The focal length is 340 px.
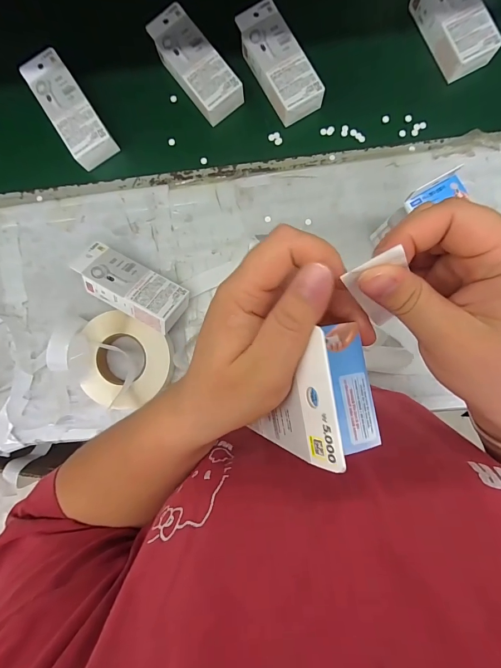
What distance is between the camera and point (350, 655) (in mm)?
144

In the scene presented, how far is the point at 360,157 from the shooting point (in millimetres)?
568

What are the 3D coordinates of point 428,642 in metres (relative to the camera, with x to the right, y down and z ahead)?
(0.075, 0.129, 0.143)

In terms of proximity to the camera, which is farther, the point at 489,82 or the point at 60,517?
the point at 489,82

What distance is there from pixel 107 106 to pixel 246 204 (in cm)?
30.0

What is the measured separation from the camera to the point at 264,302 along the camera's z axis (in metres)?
0.163

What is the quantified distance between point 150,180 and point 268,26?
302 mm

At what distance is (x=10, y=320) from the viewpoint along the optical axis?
584 millimetres

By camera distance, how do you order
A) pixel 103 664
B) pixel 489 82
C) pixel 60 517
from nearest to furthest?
pixel 103 664, pixel 60 517, pixel 489 82

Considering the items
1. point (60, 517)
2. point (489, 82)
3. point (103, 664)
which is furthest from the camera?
point (489, 82)

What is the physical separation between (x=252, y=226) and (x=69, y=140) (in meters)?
0.328

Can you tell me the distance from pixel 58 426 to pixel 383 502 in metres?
0.557

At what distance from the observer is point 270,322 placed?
157 mm

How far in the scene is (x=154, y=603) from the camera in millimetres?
166

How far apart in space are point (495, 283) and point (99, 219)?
0.595m

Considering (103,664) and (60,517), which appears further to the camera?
(60,517)

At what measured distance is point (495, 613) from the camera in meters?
0.145

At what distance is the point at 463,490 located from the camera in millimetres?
188

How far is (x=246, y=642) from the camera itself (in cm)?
14.9

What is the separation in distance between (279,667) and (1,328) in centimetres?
63.8

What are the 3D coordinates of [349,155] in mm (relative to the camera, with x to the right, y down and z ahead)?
(166, -299, 572)

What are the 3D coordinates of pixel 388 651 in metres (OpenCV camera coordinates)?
(0.058, 0.133, 0.144)
